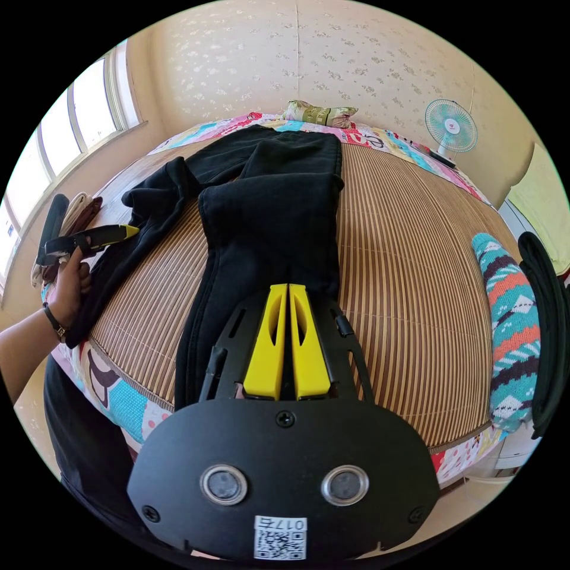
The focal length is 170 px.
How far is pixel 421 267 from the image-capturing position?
22.5 centimetres

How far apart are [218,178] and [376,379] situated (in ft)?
1.65

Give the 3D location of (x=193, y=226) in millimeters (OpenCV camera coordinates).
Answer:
(-173, -123, 275)

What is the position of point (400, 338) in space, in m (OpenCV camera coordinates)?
(0.144, 0.059, 0.173)

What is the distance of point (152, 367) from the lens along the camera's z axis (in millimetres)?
160

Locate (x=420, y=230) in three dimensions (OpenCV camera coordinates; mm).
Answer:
(288, -129, 271)

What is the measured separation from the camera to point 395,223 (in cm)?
27.4

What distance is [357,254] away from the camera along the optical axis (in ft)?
0.77

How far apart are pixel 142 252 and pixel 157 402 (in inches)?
10.21

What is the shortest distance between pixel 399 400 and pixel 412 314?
0.11 metres

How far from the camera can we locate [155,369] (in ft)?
0.52

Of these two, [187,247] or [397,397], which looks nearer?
[397,397]

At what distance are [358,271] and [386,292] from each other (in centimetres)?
5.0

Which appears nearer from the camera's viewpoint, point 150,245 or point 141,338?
point 141,338

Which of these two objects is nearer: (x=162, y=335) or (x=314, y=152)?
(x=162, y=335)

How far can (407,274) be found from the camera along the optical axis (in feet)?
0.71

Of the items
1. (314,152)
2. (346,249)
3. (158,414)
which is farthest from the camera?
(314,152)

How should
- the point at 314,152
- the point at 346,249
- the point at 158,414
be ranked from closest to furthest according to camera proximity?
the point at 158,414 < the point at 346,249 < the point at 314,152

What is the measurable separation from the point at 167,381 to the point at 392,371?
26.4cm

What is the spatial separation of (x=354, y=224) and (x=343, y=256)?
0.280 feet

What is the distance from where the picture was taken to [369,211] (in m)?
0.29

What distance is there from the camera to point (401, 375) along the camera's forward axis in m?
0.15

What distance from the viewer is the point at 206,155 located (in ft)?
1.49
